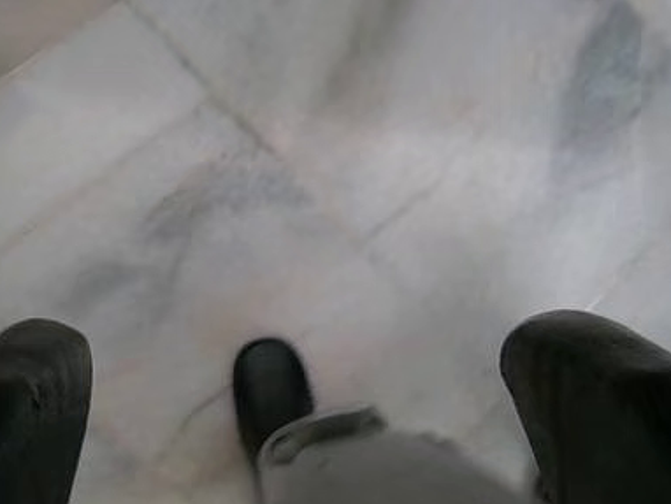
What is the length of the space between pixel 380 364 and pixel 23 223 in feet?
1.120

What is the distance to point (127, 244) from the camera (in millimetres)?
623

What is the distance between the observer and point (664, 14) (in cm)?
69.3

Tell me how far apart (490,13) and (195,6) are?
0.260m

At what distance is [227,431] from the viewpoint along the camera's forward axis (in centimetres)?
63.6

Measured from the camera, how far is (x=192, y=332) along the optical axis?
24.84 inches

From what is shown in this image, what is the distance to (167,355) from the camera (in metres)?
0.628

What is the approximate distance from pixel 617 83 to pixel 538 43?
0.081 m

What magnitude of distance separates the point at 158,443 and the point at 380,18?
42.6cm

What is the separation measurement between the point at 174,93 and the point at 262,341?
23.2 centimetres

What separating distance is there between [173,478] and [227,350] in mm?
128

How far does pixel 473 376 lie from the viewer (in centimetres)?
66.5

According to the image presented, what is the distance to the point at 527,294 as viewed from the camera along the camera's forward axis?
0.677 metres

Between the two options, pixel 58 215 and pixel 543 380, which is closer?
pixel 543 380

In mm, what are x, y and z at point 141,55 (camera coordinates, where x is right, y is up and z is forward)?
(-169, 171, 624)

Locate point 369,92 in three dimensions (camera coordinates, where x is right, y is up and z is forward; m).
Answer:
(0.029, 0.140, 0.652)

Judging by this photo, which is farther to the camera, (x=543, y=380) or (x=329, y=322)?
(x=329, y=322)

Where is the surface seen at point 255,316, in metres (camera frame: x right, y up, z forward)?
(-0.072, -0.058, 0.638)

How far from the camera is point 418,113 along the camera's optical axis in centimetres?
65.9

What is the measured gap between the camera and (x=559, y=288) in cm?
68.2

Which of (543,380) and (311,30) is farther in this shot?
(311,30)
